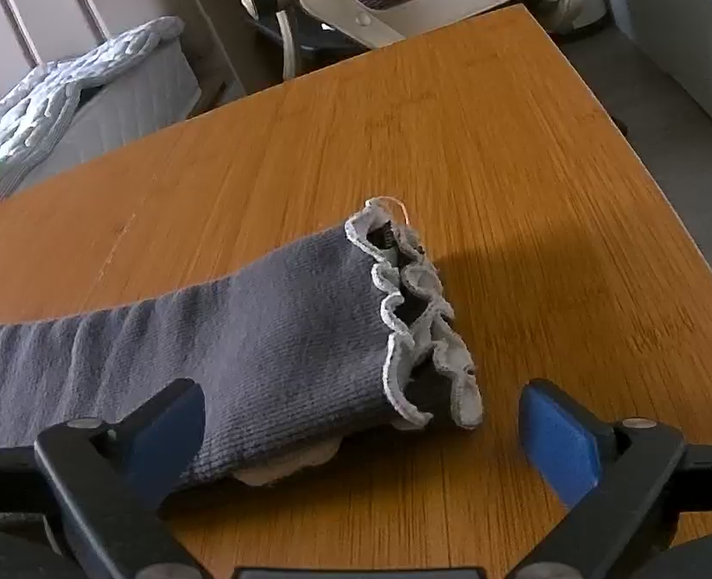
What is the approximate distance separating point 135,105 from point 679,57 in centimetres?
100.7

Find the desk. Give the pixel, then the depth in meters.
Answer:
(568,188), 0.230 meters

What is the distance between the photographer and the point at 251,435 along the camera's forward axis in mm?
165

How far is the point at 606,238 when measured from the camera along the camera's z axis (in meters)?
0.202

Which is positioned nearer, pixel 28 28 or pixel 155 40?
pixel 155 40

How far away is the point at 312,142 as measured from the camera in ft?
1.142

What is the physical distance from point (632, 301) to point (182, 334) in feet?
0.477

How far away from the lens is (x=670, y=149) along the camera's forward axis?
1.029m

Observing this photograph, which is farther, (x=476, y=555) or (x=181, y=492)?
(x=181, y=492)

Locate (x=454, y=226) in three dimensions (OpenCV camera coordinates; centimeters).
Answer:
(3.7, -2.3, 23.9)

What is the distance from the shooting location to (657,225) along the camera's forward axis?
196mm

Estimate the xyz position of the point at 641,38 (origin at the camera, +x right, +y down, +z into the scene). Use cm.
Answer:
(65.0, -56.1, 128.2)

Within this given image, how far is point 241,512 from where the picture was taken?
0.173 metres

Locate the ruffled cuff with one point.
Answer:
[422, 318]

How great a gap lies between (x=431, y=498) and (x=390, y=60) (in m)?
0.320

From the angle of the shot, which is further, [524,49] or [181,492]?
[524,49]

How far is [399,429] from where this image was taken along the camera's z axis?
0.534ft

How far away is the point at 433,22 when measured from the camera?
0.767 m

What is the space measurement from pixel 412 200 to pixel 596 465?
185 mm
